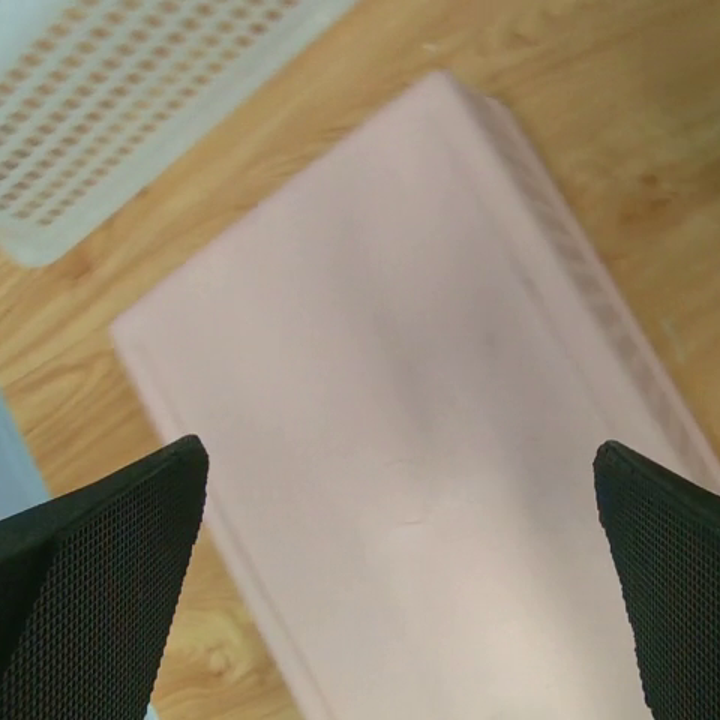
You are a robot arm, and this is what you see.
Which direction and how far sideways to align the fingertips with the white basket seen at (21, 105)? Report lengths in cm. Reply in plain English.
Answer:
Best guess: 19.1 centimeters left.
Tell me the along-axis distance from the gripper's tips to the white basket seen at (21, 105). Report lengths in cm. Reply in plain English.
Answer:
Roughly 21.7 centimeters ahead of the tips.
